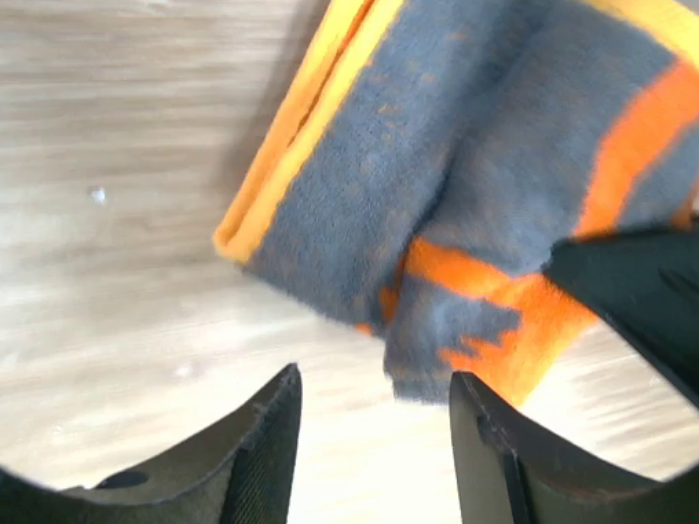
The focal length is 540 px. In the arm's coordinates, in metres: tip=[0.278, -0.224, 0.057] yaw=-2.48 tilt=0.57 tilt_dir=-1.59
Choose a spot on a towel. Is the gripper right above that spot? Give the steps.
Towel: at (465, 125)
Where the gripper would land: (342, 330)
Offset right in the image ≈ 0.041 m
Offset up in the image ≈ 0.063 m
Image right, in the arm's axes = (cos(yaw), sin(yaw)) = (cos(-2.48), sin(-2.48)) = (-0.789, -0.614)
Image up, in the arm's axes = (-sin(yaw), cos(yaw)) = (0.614, -0.789)
Move = offset right × image right + offset up × image up = 0.041 × (-0.789, -0.614) + 0.063 × (0.614, -0.789) = (0.006, -0.075) m
Goal = tip + move = (0.278, -0.224) + (0.006, -0.075) = (0.284, -0.299) m
Length of the move = √(0.006² + (-0.075)²) = 0.075 m
Lined up (within 0.02 m)? 0.075 ≥ 0.02, so no
